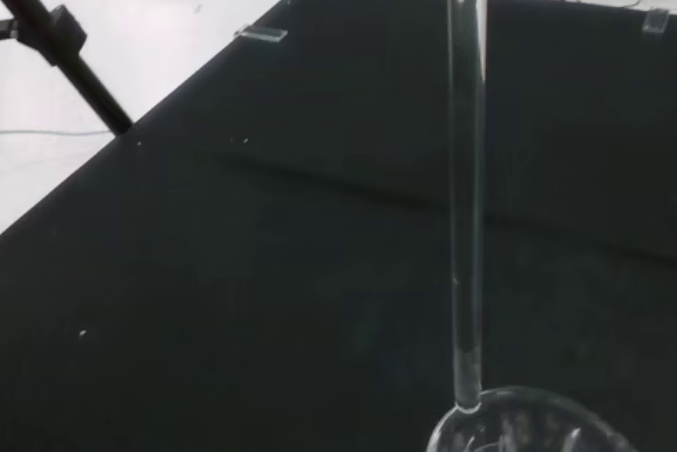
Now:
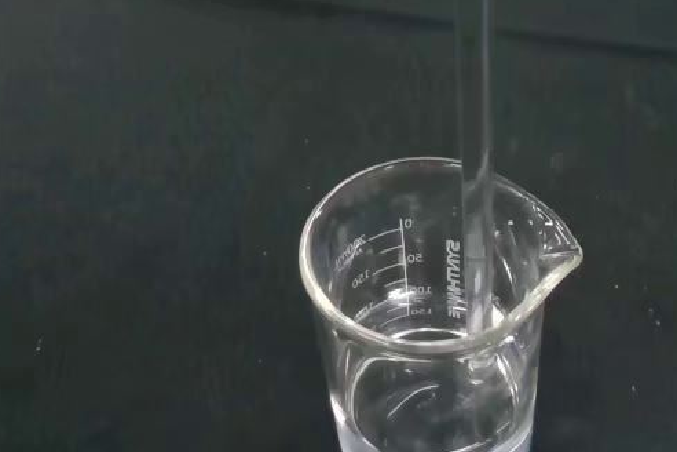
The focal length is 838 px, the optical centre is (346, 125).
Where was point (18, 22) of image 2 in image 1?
[141, 192]
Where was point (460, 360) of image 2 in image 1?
out of view
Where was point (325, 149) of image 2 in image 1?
[411, 338]
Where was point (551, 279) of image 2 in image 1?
out of view
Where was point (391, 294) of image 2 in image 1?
out of view
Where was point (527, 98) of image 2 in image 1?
[591, 303]
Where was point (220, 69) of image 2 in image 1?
[317, 251]
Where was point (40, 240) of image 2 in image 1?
[164, 406]
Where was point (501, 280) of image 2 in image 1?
out of view
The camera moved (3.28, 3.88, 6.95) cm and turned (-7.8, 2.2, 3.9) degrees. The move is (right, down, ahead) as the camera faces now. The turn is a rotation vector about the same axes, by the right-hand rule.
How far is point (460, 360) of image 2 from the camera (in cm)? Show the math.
Match in image 1: out of view, so can't triangulate
Depth by eye: about 21.2 cm
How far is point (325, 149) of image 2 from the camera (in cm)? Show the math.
Match in image 1: (411, 338)
Lens distortion: small
Without the rotation = (411, 338) rotated by (7.8, -2.2, -3.9) degrees = (388, 216)
Disparity in y = 216 - 149 = 67 px
Pixels from centre = 216 - 125 = 91 px
Depth = (focal length * move down - pixels from centre * move ahead) / disparity = (838 * 3.88 - 91 * 6.95) / 67 = (3251.44 - 632.45) / 67 = 2618.99 / 67 = 39.1 cm
